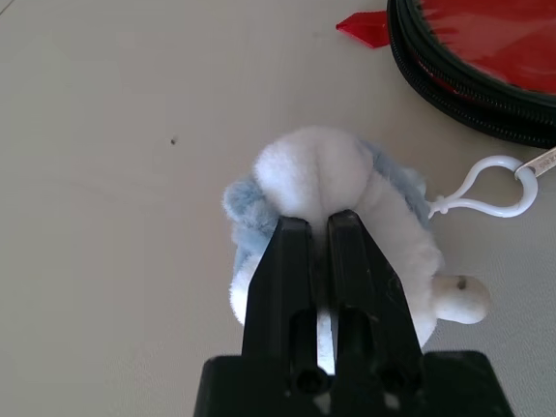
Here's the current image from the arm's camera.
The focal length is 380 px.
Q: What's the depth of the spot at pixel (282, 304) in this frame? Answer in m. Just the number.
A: 0.078
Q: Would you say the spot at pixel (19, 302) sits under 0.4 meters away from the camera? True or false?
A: true
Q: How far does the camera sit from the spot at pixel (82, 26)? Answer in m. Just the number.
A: 0.293
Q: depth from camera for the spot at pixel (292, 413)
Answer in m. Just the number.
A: 0.055
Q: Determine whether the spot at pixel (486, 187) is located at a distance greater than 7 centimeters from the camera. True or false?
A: true
